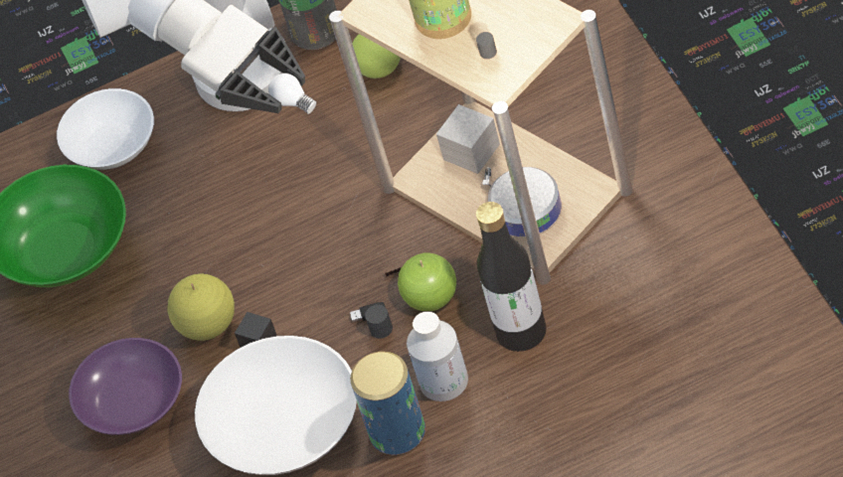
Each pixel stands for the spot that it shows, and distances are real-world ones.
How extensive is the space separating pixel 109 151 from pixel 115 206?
0.387ft

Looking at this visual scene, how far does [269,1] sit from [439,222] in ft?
4.075

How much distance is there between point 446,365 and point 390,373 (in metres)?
0.090

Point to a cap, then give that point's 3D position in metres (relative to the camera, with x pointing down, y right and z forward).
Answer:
(379,321), at (0.097, -0.050, 3.946)

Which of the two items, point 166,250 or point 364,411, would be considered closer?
point 364,411

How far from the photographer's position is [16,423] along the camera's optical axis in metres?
3.990

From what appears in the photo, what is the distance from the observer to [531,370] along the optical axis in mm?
3904

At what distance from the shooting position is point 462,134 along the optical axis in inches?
159.56

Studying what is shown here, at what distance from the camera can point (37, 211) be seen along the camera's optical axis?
13.654 ft

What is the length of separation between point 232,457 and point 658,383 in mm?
499

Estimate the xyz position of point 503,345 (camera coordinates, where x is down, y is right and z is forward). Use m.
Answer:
(0.125, 0.096, 3.927)

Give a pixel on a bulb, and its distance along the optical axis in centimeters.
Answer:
(290, 92), 372.7 centimeters

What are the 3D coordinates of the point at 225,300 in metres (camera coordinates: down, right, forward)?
(0.073, -0.232, 3.975)

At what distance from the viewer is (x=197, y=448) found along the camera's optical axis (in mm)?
3922

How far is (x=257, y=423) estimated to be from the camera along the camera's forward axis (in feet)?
12.870

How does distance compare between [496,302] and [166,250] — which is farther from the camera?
[166,250]

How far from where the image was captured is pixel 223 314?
3972 mm

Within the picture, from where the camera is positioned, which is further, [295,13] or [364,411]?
[295,13]

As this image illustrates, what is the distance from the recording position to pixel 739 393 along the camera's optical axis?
3.833 meters
